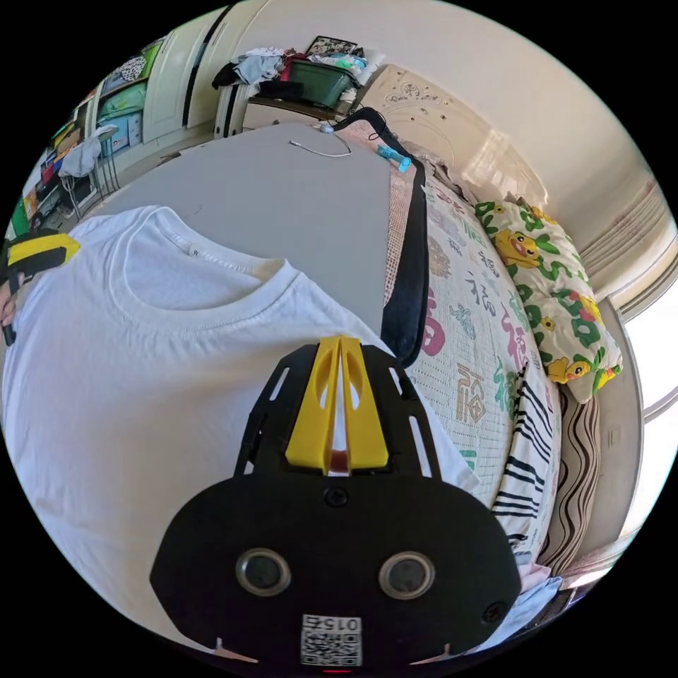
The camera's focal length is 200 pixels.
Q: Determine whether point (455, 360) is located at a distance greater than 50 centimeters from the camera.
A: no
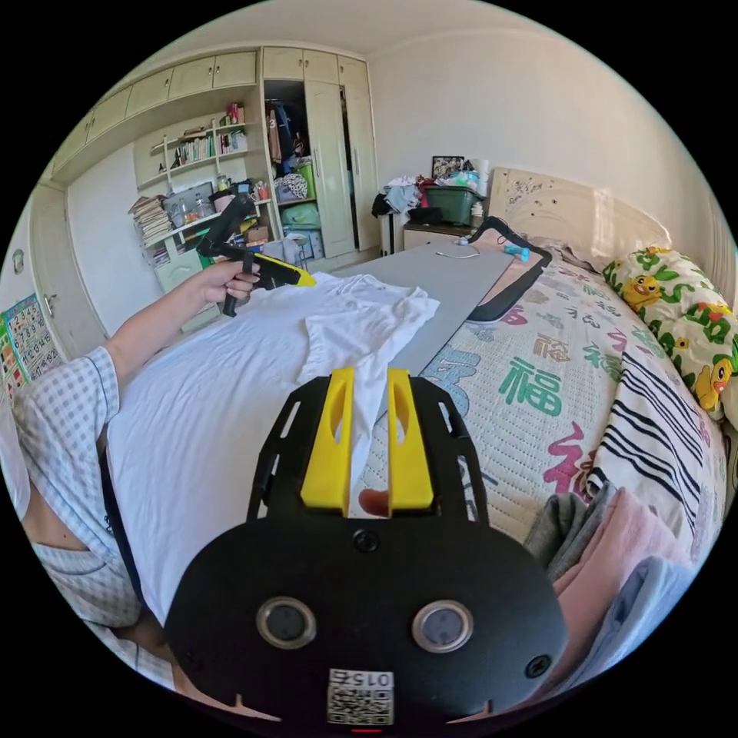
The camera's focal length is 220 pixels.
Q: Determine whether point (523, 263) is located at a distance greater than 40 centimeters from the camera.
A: yes
